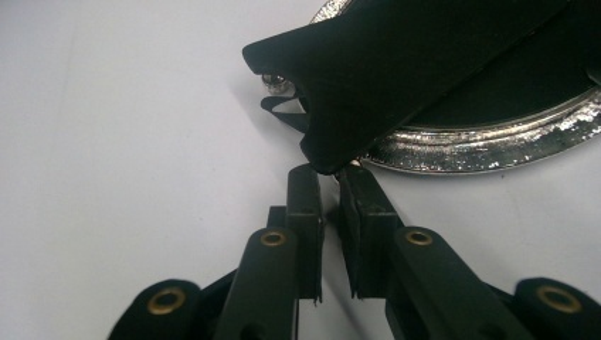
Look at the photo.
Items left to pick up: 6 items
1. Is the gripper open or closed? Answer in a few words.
slightly open
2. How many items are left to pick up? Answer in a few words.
6 items
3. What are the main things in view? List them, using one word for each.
gripper, flap, rim, surface
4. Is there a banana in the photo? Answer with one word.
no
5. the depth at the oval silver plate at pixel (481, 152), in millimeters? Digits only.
112
